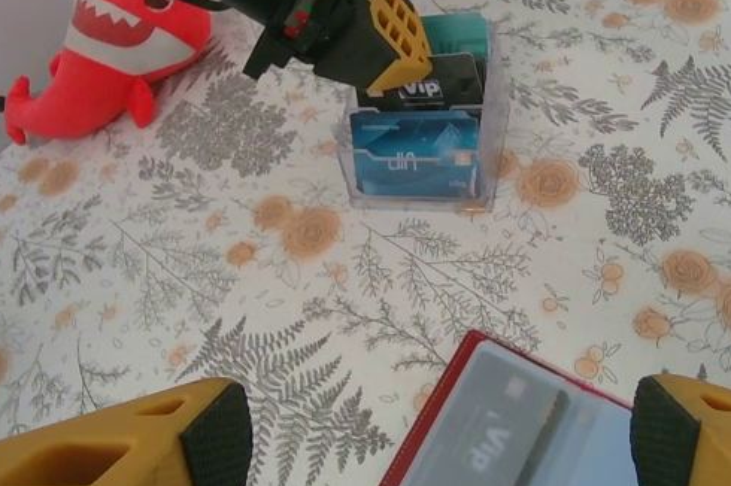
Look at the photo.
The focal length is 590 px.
depth of the wallet at column 515, row 458: 303 millimeters
the wallet at column 515, row 458 left/right from fingers: right by 39 millimeters
Cam-frame end effector up/down to face the wallet at column 515, row 458: down
